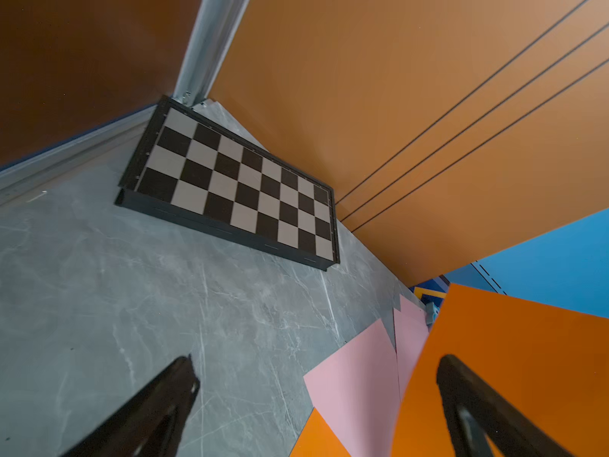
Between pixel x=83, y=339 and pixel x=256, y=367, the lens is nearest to pixel x=83, y=339.
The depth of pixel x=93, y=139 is 34.8 centimeters.
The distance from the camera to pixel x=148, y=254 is 30.0 centimeters.
